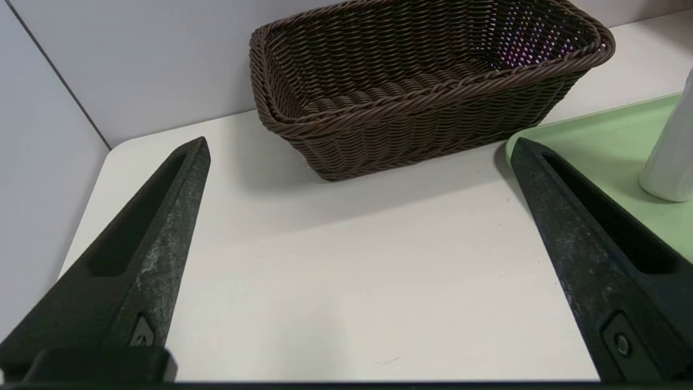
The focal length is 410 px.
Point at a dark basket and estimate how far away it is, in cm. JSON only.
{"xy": [405, 75], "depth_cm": 49.0}
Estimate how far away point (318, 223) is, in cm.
36.2
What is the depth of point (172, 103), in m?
0.497
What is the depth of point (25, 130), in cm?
38.6
